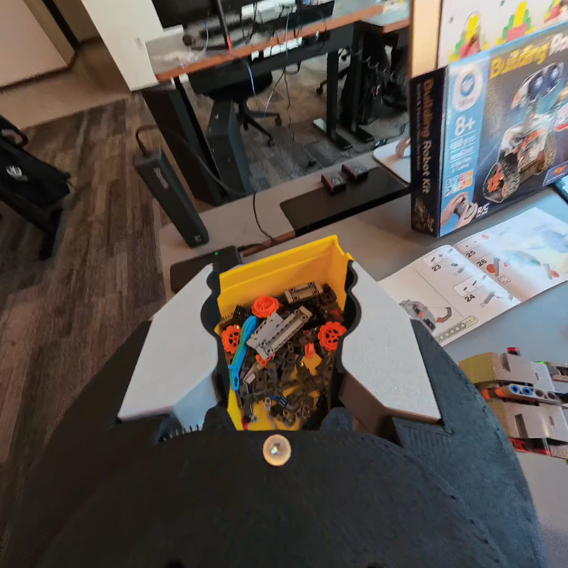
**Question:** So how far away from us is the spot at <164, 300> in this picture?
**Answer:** 131.6 centimeters

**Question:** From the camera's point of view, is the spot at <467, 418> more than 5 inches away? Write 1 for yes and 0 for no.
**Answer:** 0

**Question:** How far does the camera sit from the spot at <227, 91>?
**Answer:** 166.1 centimeters

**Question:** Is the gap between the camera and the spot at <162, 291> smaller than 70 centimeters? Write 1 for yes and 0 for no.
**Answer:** 0

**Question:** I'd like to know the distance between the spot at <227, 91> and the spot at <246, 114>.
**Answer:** 34.5 centimeters

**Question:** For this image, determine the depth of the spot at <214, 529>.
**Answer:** 4.0 centimeters

